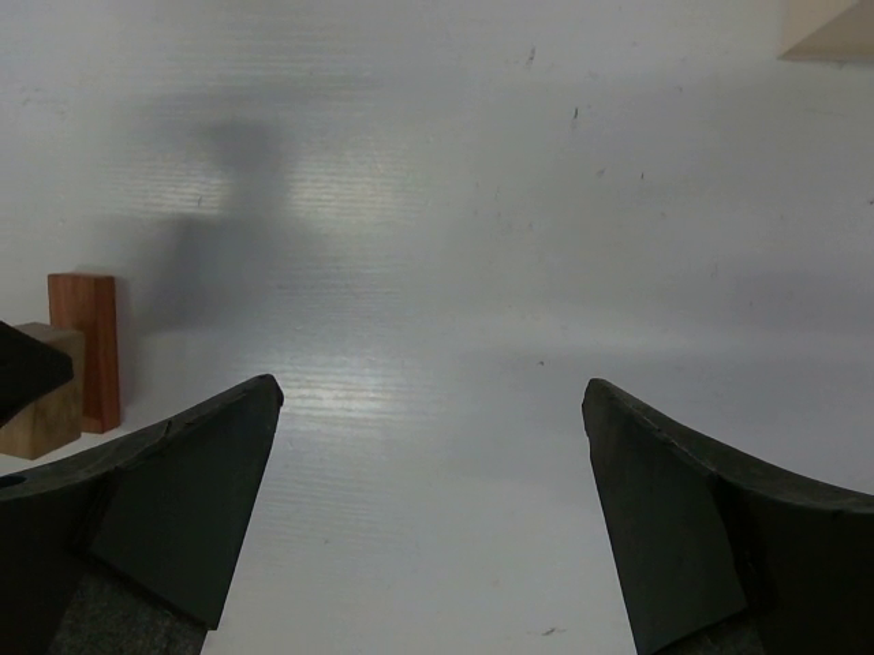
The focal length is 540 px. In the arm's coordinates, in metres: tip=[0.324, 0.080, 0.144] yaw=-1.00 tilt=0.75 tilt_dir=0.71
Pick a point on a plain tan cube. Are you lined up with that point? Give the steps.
Plain tan cube: at (47, 423)
Where the gripper would land if lowered vertically: (473, 327)
Offset right in the picture ≈ -0.208 m
Offset up in the picture ≈ -0.045 m
Picture right, in the arm's axes = (cos(yaw), sin(yaw)) = (cos(-1.00), sin(-1.00)) = (0.540, -0.841)
Picture up, in the arm's axes = (-sin(yaw), cos(yaw)) = (0.841, 0.540)
Move = offset right × picture right + offset up × picture up = -0.208 × (0.540, -0.841) + (-0.045) × (0.841, 0.540) = (-0.150, 0.151) m
Goal = tip + move = (0.324, 0.080) + (-0.150, 0.151) = (0.174, 0.231) m
Length of the move = √((-0.150)² + 0.151²) = 0.213 m
Lined up (within 0.02 m)? 0.213 ≥ 0.02, so no
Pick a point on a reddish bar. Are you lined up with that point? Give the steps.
Reddish bar: at (79, 299)
Where the gripper would land if lowered vertically: (473, 327)
Offset right in the picture ≈ -0.214 m
Offset up in the picture ≈ 0.014 m
Picture right, in the arm's axes = (cos(yaw), sin(yaw)) = (cos(-1.00), sin(-1.00)) = (0.540, -0.841)
Picture up, in the arm's axes = (-sin(yaw), cos(yaw)) = (0.841, 0.540)
Move = offset right × picture right + offset up × picture up = -0.214 × (0.540, -0.841) + 0.014 × (0.841, 0.540) = (-0.104, 0.188) m
Goal = tip + move = (0.324, 0.080) + (-0.104, 0.188) = (0.220, 0.268) m
Length of the move = √((-0.104)² + 0.188²) = 0.215 m
Lined up (within 0.02 m)? 0.215 ≥ 0.02, so no
